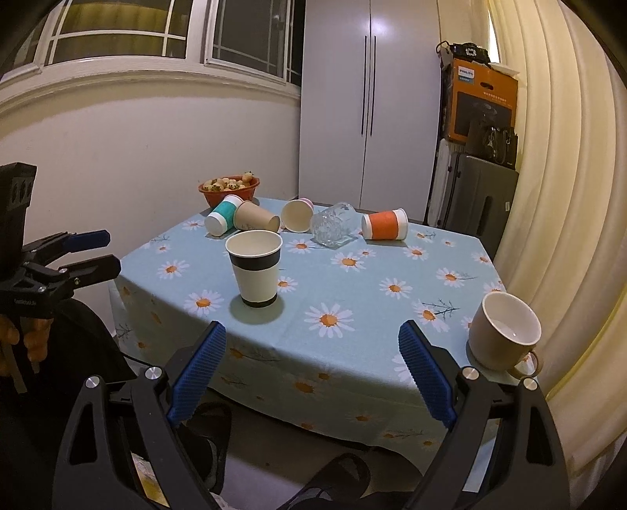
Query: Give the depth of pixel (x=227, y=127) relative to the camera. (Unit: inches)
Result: 38.7in
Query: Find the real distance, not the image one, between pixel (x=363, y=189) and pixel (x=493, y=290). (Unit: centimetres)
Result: 145.2cm
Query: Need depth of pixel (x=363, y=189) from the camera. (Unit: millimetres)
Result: 1694mm
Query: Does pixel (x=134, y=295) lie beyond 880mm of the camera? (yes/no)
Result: No
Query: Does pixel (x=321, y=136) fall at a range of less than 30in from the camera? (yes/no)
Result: No
